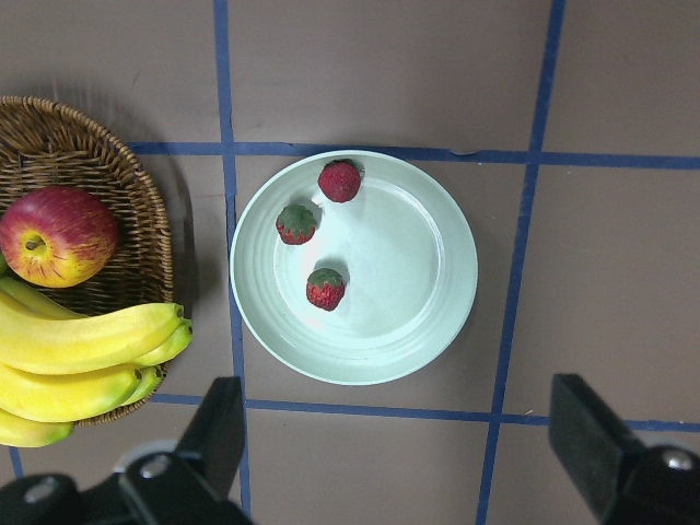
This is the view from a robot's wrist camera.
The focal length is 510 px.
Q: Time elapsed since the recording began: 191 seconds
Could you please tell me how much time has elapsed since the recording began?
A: 191 seconds
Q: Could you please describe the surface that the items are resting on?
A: They are on a flat grayish-brown surface marked with a grid of blue lines.
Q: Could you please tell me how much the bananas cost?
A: I can't tell their price from the photo.
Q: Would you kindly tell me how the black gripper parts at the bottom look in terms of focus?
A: Somewhat blurry
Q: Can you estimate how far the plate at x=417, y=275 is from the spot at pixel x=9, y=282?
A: They're about 31.3 centimetres apart.
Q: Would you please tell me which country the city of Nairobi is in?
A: Nairobi is in Kenya.
